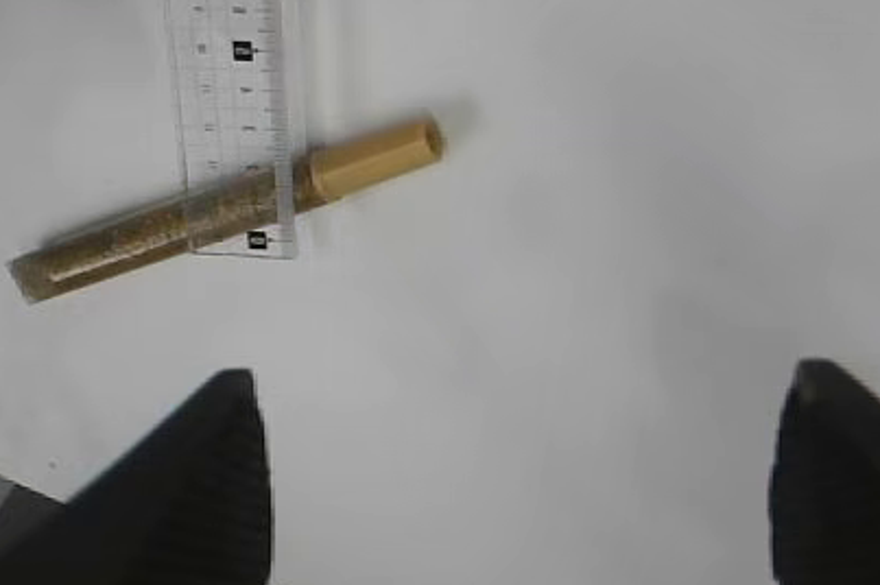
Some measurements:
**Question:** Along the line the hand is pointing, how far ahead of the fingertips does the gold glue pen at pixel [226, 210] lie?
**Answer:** 15.4 cm forward.

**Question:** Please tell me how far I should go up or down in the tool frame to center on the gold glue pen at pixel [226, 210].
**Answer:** Go 5.2 cm down.

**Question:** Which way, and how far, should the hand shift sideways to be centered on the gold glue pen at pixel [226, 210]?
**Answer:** Approximately 7.3 cm to the left.

